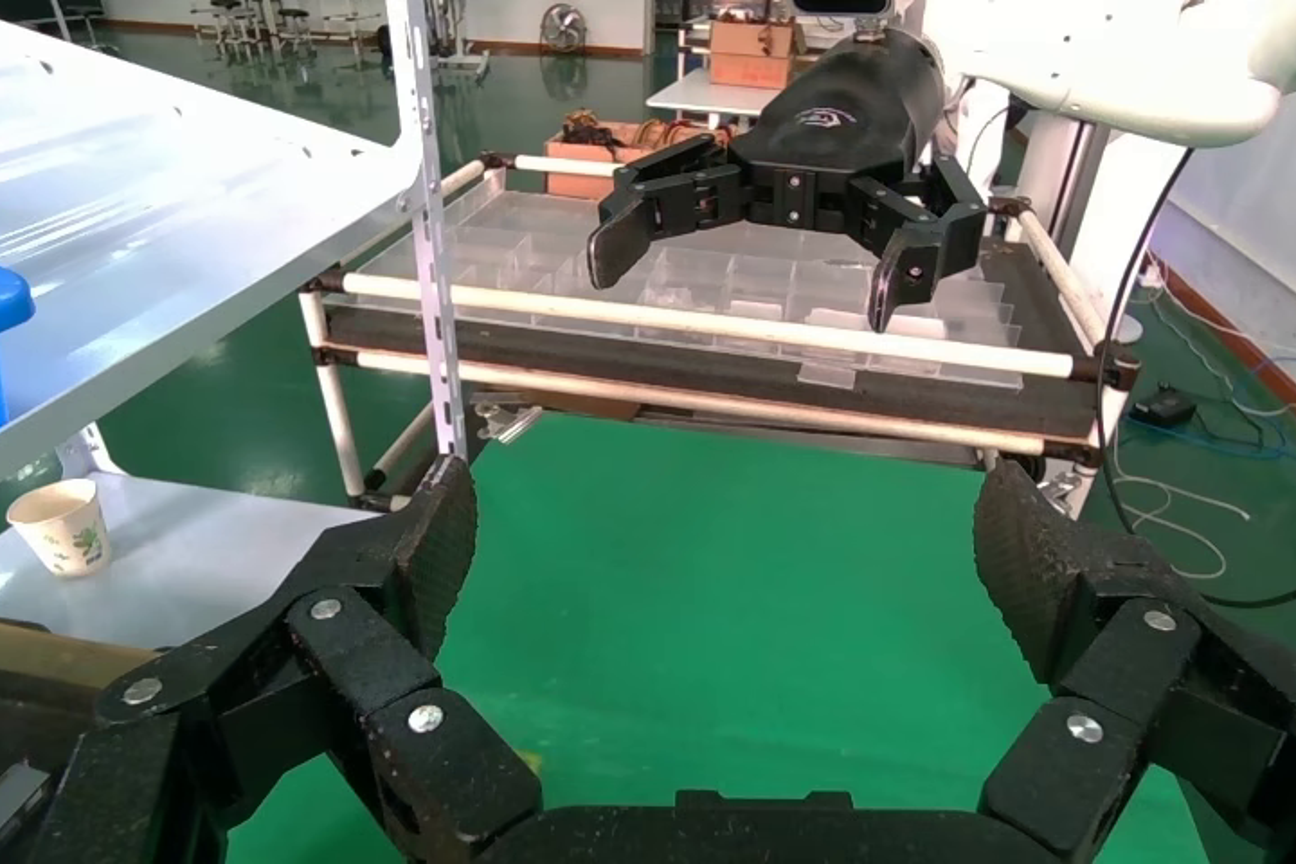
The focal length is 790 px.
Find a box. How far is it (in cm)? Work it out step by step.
Location: (756, 49)
Opposite edges: (711, 54), (794, 56)
Apparent size = sqrt((794 - 711)**2 + (56 - 54)**2) = 83 px
Physical size ~ 44.6 cm
Depth = focal length * physical size / apparent size = 790 * 44.6 / 83 = 424.5 cm
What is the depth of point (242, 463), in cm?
208.5
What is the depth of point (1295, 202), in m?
2.62
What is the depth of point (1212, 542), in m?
1.99
